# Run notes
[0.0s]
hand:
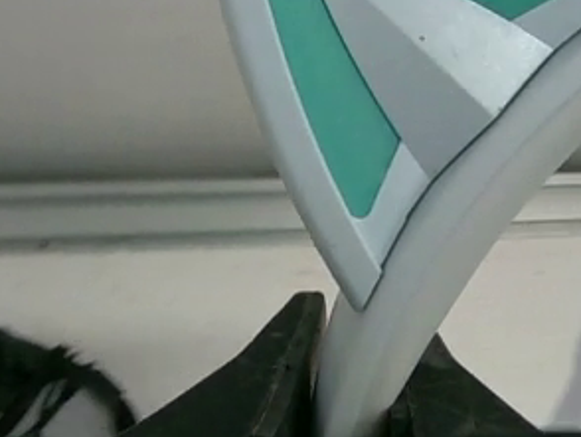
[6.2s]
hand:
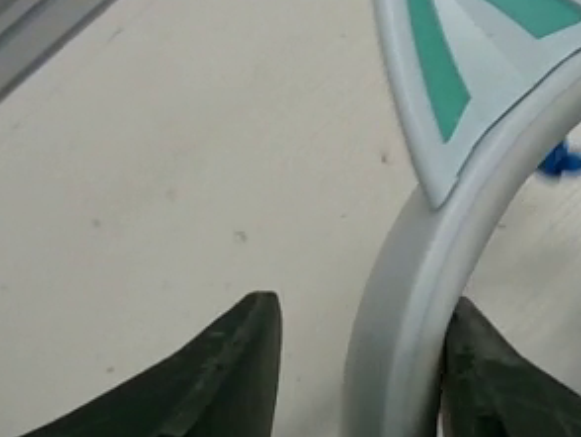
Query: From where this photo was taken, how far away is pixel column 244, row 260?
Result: 419mm
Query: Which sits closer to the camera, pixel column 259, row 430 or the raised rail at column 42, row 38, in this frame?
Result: pixel column 259, row 430
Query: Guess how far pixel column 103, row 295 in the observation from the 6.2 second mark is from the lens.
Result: 431mm
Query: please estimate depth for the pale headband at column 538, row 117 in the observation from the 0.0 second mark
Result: 89mm
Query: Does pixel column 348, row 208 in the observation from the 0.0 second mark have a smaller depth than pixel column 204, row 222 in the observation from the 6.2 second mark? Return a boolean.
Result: true
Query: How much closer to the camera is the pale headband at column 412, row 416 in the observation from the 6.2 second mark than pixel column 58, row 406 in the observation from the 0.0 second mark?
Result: 349mm
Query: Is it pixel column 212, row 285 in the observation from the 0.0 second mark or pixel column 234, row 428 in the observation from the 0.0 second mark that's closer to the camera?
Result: pixel column 234, row 428 in the observation from the 0.0 second mark
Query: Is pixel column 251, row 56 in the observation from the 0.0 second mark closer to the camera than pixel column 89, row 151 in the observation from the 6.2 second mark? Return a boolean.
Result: true
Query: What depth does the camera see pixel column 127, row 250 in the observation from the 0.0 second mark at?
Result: 528mm
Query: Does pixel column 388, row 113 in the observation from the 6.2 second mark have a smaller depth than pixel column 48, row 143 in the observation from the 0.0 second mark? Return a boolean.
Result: true
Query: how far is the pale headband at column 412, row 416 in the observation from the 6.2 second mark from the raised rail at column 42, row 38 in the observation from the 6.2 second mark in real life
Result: 427mm
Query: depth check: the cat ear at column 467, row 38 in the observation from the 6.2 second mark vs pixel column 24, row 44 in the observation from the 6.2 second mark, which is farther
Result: pixel column 24, row 44 in the observation from the 6.2 second mark
